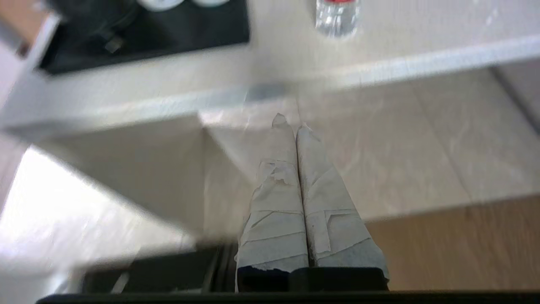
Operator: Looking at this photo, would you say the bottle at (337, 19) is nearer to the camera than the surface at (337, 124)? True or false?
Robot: True.
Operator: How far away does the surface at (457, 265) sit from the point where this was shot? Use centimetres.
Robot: The camera is 98 cm from the surface at (457, 265).
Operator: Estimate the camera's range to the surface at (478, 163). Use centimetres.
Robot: 113 cm from the camera.
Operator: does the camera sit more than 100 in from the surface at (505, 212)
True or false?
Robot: False.
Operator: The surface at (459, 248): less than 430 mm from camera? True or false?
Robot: False.
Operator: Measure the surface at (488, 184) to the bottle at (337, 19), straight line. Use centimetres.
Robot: That's roughly 110 cm.
